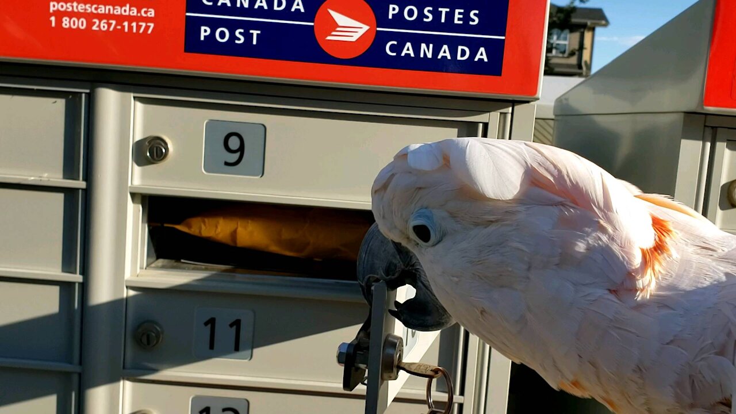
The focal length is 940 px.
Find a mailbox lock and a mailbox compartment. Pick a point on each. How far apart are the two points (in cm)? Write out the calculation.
Mailbox lock: at (391, 357), depth ≈ 65.0 cm
Mailbox compartment: at (276, 147), depth ≈ 78.6 cm
Offset across the image ≈ 18.0 cm
Depth offset = 78.6 - 65.0 = 13.6 cm
Straight-line distance = √(offset across the image² + depth offset²) = √(18.0² + 13.6²) = 22.6 cm
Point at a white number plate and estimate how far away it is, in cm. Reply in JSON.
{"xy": [223, 333], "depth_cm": 81.3}
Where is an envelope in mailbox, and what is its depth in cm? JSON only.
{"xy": [283, 229], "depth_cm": 83.5}
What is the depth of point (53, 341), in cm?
81.3
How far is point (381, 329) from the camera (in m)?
0.641
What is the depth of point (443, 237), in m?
0.623
